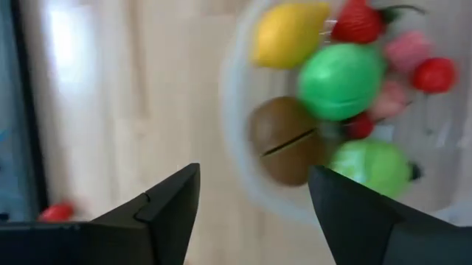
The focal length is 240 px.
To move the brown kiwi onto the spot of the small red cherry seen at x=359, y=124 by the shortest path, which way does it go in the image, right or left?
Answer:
right
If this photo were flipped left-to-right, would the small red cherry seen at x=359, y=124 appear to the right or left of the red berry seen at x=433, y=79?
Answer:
right
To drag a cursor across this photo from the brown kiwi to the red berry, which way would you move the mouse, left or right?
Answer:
right
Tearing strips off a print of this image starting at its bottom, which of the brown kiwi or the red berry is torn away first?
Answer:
the brown kiwi
